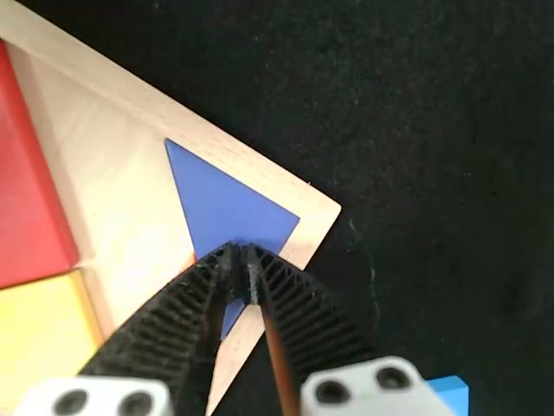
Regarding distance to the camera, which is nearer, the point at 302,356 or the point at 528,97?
the point at 302,356

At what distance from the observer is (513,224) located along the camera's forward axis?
0.144 meters

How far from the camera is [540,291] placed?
0.150m

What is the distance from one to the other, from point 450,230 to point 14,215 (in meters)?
0.145

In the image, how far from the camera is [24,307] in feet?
0.406

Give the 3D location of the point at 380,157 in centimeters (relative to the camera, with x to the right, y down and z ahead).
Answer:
(3.7, -1.5, 13.5)

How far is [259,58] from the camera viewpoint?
12.6 centimetres

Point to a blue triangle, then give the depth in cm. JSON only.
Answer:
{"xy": [227, 206], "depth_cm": 13.1}

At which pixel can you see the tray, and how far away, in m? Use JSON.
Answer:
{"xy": [260, 177], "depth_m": 0.130}

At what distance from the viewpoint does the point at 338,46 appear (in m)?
0.128

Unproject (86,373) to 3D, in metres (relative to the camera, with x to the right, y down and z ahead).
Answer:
(-0.038, 0.035, 0.080)

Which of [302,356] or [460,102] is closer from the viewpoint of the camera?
[302,356]

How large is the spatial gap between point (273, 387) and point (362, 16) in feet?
0.435

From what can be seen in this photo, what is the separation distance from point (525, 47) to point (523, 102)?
1.9 cm

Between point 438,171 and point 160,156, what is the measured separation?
0.311 feet

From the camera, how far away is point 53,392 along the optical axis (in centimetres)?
7.3

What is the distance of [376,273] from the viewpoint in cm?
14.2

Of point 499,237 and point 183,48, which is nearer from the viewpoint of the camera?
point 183,48

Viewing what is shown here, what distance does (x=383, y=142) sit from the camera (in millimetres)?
134
